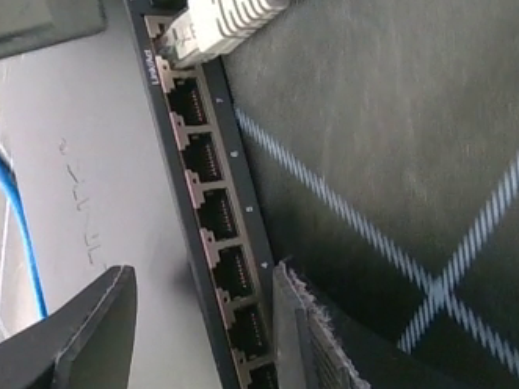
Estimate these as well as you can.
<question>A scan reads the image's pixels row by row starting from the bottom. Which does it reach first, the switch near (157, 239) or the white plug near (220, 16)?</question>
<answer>the switch</answer>
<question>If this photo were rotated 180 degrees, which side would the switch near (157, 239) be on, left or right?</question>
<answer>right</answer>
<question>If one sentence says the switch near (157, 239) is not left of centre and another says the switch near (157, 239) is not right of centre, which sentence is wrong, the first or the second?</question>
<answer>the first</answer>
